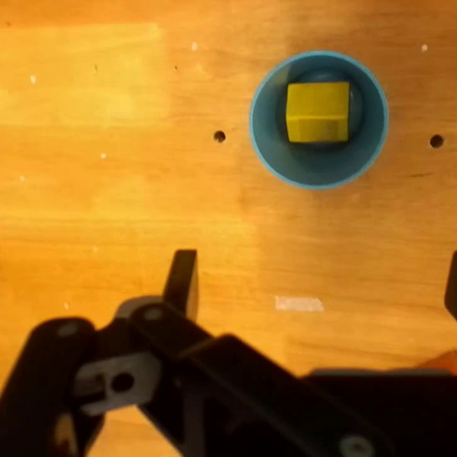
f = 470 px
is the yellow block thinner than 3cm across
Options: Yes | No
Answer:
No
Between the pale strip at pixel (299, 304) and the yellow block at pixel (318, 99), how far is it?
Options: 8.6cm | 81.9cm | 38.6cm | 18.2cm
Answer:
18.2cm
